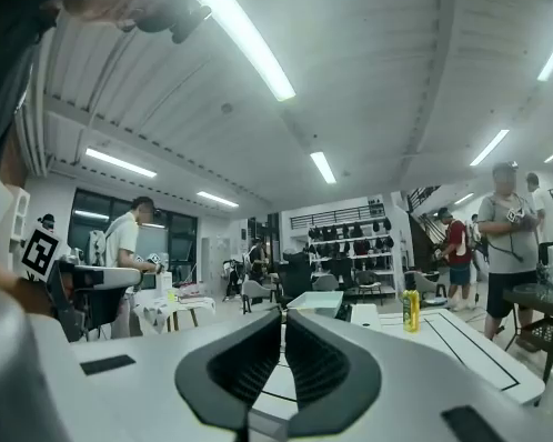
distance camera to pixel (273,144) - 276 centimeters.
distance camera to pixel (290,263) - 245 centimeters.
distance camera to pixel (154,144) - 241 centimeters.
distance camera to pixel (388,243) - 332 centimeters.
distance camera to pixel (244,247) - 527 centimeters.
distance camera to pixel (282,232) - 578 centimeters.
